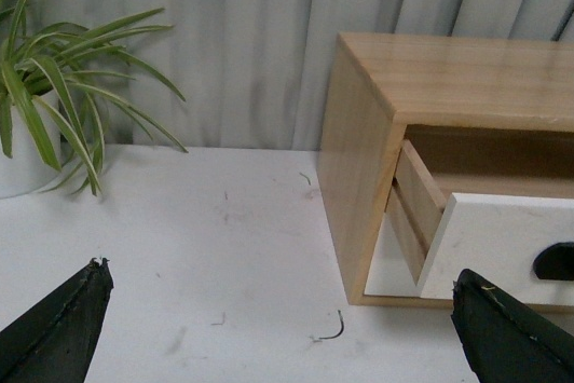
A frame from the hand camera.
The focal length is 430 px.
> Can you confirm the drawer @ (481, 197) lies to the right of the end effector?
yes
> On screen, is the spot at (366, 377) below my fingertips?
Yes.
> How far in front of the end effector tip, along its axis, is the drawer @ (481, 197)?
Still 12.6 cm.
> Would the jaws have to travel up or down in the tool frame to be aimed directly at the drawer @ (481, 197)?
Move down.
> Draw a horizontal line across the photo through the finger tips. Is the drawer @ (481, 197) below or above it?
The drawer @ (481, 197) appears above the finger tips in the photo.
